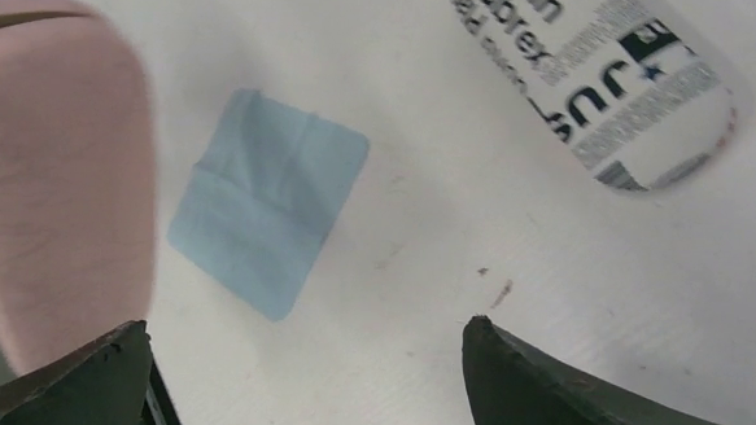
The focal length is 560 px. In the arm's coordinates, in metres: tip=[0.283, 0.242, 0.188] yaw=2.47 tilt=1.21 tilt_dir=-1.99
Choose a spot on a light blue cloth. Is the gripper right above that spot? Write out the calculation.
Light blue cloth: at (279, 166)
Going straight down, the gripper lands at: (494, 367)
Error right in the picture ≈ -0.136 m
Error up in the picture ≈ 0.146 m
Picture right, in the arm's axes = (cos(yaw), sin(yaw)) = (cos(2.47), sin(2.47)) = (-0.783, 0.622)
Picture up, in the arm's axes = (-sin(yaw), cos(yaw)) = (-0.622, -0.783)
Move = error right × picture right + error up × picture up = -0.136 × (-0.783, 0.622) + 0.146 × (-0.622, -0.783) = (0.016, -0.199) m
New position = tip + move = (0.283, 0.242) + (0.016, -0.199) = (0.299, 0.043) m
Length of the move = √(0.016² + (-0.199)²) = 0.200 m
Lined up (within 0.02 m)? 0.200 ≥ 0.02, so no
